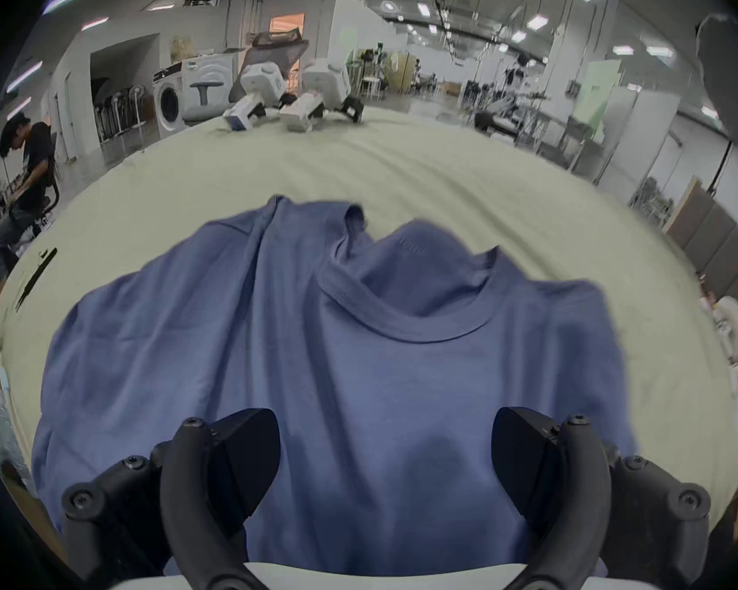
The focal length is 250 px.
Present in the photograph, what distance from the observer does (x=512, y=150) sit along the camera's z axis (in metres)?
0.620

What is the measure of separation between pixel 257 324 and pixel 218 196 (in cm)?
20.5

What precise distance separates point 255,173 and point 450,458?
372 mm

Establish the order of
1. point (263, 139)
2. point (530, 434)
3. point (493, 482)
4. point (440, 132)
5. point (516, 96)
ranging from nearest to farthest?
point (530, 434), point (493, 482), point (263, 139), point (440, 132), point (516, 96)

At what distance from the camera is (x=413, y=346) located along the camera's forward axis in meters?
0.154

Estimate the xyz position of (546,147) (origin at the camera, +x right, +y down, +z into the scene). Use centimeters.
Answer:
(328.6, -281.7, 337.6)

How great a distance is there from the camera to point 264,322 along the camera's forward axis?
0.492ft

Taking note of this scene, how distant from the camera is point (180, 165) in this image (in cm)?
33.3

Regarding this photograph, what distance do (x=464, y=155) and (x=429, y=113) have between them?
449.6 cm

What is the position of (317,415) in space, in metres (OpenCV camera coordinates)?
(-0.028, 0.064, 0.122)

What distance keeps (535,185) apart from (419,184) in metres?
0.310

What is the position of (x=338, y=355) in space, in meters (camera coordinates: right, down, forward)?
(-0.018, 0.034, 0.139)

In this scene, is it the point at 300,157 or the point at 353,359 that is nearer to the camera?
the point at 353,359

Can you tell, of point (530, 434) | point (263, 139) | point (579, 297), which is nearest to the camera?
point (530, 434)

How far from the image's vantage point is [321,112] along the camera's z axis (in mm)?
512

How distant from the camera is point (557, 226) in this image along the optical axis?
0.297 meters

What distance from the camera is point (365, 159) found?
1.147 feet

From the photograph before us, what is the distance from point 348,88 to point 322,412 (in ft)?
2.233

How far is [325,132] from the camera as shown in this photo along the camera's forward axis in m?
0.449

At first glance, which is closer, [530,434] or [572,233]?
[530,434]

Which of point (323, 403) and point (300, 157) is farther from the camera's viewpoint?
point (300, 157)

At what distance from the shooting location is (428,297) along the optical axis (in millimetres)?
176

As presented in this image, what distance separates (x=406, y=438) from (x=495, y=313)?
0.112 metres
